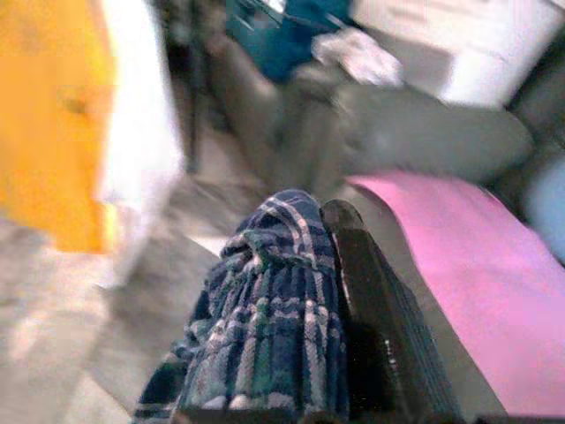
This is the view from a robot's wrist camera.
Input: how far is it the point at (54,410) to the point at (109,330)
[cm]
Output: I'd say 18.0 cm.
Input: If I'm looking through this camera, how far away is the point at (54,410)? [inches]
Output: It's 28.4 in away.
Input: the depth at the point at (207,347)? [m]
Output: It's 0.067 m away.
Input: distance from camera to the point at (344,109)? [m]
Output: Depth: 0.856 m.
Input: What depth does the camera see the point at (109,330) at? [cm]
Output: Approximately 85.6 cm.
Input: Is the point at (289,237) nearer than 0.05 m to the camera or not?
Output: no
